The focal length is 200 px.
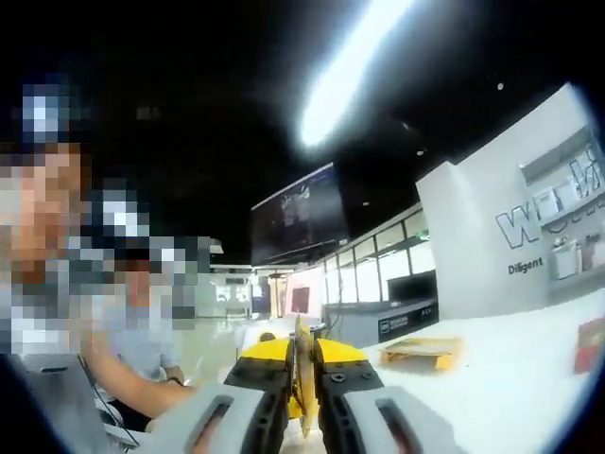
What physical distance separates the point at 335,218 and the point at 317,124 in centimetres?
137.2

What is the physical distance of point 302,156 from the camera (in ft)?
7.94

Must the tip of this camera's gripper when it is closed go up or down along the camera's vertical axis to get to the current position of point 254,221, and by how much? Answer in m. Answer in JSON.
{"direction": "up", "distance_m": 0.191}

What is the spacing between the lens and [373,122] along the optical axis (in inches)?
75.30

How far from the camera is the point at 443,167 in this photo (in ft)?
7.17

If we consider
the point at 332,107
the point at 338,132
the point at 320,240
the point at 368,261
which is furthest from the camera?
the point at 368,261

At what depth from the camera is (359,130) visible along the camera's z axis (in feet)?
6.72

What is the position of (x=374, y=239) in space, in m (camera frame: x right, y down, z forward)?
(1.763, -0.163, 4.820)

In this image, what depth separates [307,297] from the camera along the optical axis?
839 mm

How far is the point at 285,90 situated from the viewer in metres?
1.53

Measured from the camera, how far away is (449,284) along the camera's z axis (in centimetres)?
214.3

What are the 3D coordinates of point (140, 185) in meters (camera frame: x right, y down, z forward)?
(-2.647, -0.975, 2.300)

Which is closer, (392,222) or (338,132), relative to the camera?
(338,132)

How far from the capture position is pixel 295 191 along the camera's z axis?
2.979ft

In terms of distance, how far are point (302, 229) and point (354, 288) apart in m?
4.92

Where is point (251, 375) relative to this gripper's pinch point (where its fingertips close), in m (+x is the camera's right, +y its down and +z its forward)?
(-0.033, -0.002, -0.060)

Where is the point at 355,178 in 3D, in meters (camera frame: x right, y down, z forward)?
(0.779, -1.035, 2.853)

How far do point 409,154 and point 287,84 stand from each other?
190.2 centimetres

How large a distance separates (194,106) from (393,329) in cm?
342.8

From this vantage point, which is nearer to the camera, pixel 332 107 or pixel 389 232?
pixel 332 107

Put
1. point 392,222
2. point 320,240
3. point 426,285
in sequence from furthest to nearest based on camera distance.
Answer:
point 392,222, point 426,285, point 320,240

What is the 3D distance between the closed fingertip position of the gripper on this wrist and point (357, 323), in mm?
2548

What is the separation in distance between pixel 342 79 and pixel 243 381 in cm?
185.5

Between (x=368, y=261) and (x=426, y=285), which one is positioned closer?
(x=426, y=285)

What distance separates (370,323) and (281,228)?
1831mm

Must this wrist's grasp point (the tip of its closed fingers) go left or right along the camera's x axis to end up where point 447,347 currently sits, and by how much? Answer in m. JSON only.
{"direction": "right", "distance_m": 0.377}

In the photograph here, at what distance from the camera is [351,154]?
95.11 inches
